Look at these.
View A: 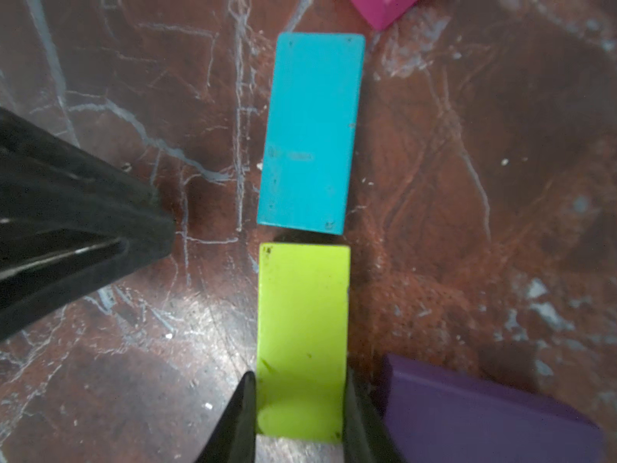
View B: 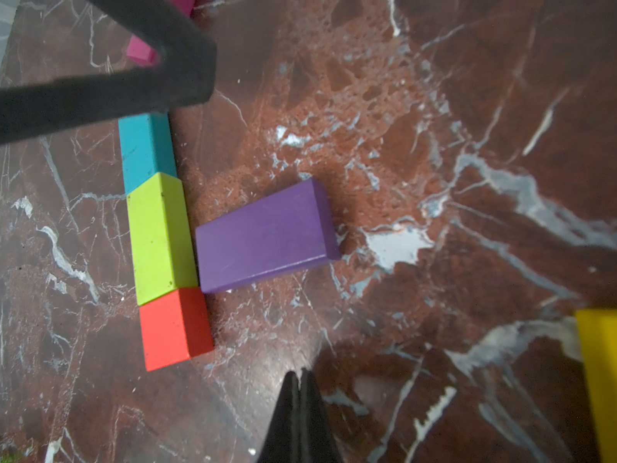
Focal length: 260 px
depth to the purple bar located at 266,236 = 10.1 centimetres
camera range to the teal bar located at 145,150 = 14.1 centimetres
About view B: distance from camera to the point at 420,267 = 9.1 centimetres
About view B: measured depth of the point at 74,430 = 16.4 centimetres
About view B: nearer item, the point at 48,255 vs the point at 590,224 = The point at 590,224
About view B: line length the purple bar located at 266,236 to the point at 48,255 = 22.9 centimetres
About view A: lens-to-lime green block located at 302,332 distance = 8.4 centimetres
